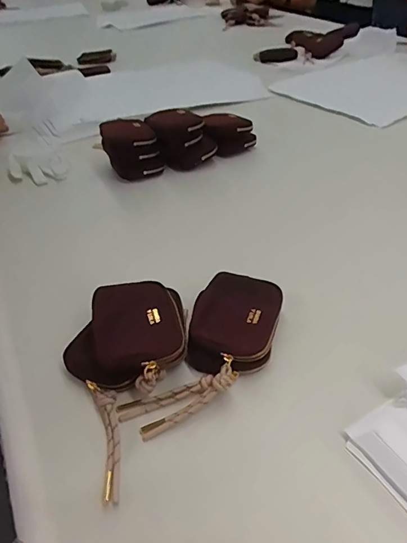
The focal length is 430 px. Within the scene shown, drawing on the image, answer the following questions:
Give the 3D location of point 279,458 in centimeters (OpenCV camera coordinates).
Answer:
(7.0, 17.3, 39.8)

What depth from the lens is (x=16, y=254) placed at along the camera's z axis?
671 mm

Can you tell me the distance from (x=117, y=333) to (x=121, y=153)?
418mm

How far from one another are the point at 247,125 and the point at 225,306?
0.468m

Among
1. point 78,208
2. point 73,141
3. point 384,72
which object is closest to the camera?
point 78,208

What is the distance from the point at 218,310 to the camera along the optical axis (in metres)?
0.471

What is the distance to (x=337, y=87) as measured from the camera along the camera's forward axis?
1.147 m

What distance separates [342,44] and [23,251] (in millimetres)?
1232

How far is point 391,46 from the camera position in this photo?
1.383 m

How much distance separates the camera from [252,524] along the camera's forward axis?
0.384 m

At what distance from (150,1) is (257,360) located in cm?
249.0

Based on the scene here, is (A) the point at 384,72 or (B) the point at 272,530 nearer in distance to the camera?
(B) the point at 272,530

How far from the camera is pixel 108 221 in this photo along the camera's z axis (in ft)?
2.498

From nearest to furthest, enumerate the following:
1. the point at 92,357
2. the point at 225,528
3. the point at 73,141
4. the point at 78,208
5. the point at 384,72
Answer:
the point at 225,528 → the point at 92,357 → the point at 78,208 → the point at 73,141 → the point at 384,72

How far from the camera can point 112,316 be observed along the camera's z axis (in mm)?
457

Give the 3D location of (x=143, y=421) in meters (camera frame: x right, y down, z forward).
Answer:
(-0.057, 0.141, 0.406)

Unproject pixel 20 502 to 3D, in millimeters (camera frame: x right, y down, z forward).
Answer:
(-162, 204, 382)

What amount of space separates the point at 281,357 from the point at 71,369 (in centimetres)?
21.7

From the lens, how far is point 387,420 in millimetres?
374

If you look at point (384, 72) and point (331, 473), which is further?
point (384, 72)

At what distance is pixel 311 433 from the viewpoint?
1.339 ft

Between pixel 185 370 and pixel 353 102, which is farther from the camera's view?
pixel 353 102

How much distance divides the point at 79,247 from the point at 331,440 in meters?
0.524
